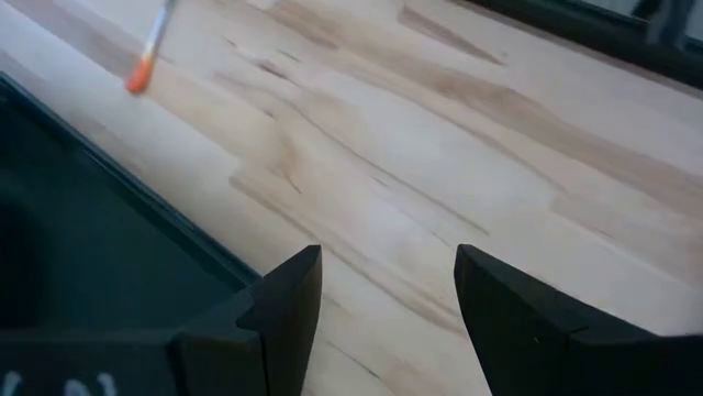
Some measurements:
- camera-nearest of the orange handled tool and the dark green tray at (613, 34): the dark green tray
